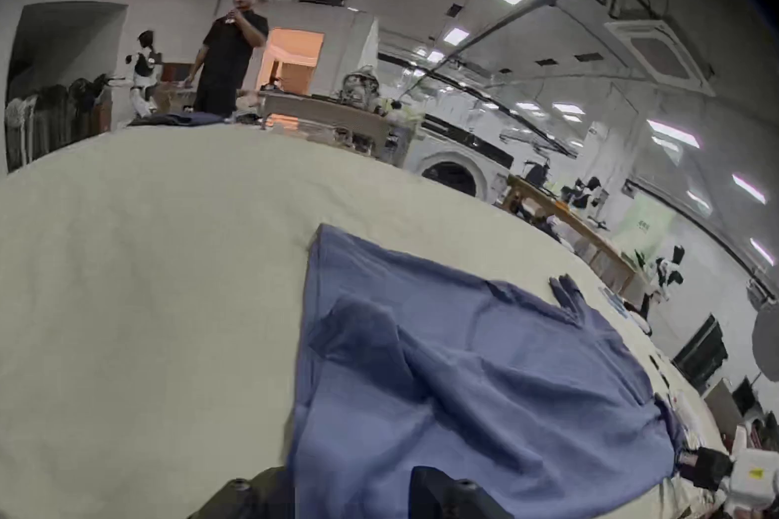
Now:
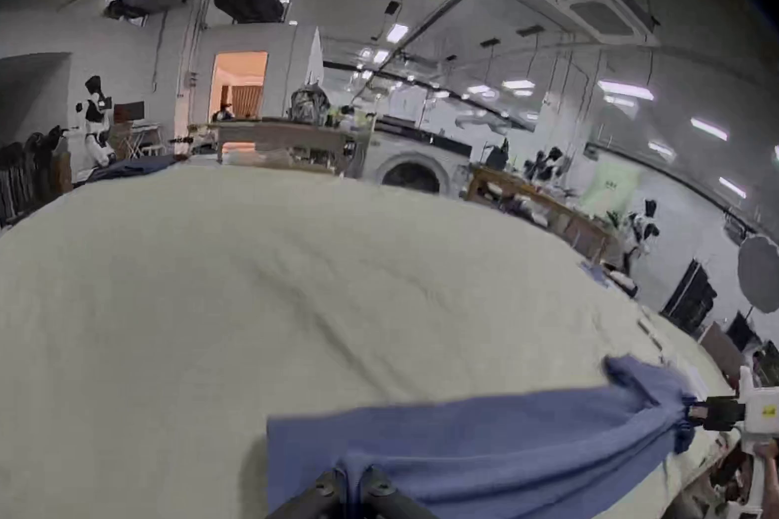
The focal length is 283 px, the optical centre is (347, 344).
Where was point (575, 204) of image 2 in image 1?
[606, 237]
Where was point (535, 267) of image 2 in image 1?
hidden
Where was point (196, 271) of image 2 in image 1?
[233, 211]
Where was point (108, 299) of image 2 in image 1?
[140, 222]
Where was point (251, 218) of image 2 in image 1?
[293, 179]
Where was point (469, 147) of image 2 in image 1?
[510, 159]
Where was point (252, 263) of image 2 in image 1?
[290, 215]
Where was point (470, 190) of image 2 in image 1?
[505, 203]
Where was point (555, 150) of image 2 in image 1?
[594, 180]
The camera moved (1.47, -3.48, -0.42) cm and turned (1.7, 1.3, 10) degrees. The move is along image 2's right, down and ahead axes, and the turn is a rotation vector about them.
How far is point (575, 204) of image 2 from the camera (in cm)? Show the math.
Same point in image 1: (606, 237)
Lens distortion: too large to triangulate
Estimated depth ≈ 339.3 cm
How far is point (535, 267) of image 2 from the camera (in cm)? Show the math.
Same point in image 1: hidden, so can't triangulate
Estimated depth ≈ 59.7 cm
